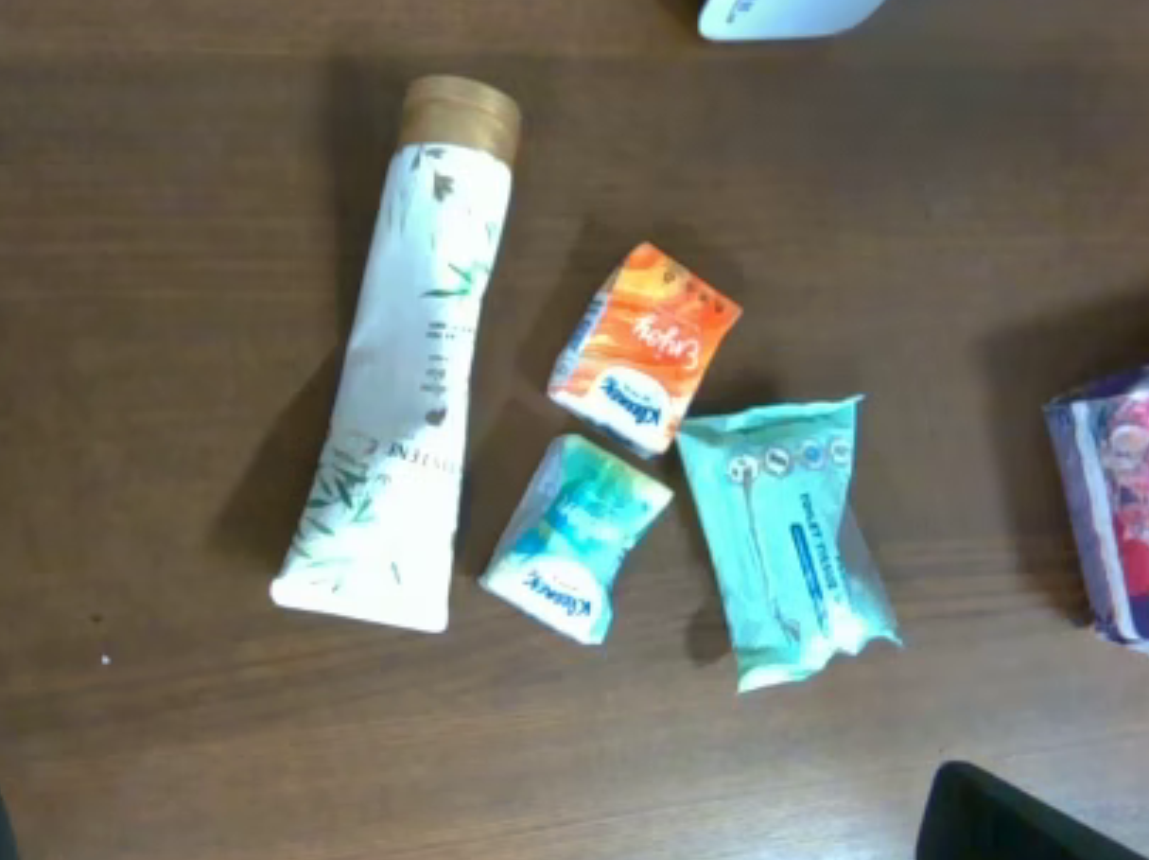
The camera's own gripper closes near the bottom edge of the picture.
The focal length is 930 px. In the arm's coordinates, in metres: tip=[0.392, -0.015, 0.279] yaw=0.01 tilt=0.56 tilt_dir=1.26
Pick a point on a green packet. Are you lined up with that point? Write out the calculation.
Green packet: at (770, 455)
Going straight down, the gripper lands at: (332, 629)
Error right in the image ≈ 0.178 m
Error up in the image ≈ 0.073 m
Image right, in the arm's axes = (cos(yaw), sin(yaw)) = (cos(0.01), sin(0.01)) = (1.000, 0.010)
Image up, in the arm's axes = (-sin(yaw), cos(yaw)) = (-0.010, 1.000)
Move = error right * image right + error up * image up = 0.178 * (1.000, 0.010) + 0.073 * (-0.010, 1.000) = (0.177, 0.075) m
Target = tip + move = (0.392, -0.015) + (0.177, 0.075) = (0.569, 0.060) m
Length of the move = sqrt(0.177^2 + 0.075^2) = 0.192 m
Lined up (within 0.02 m)? 0.192 >= 0.02, so no
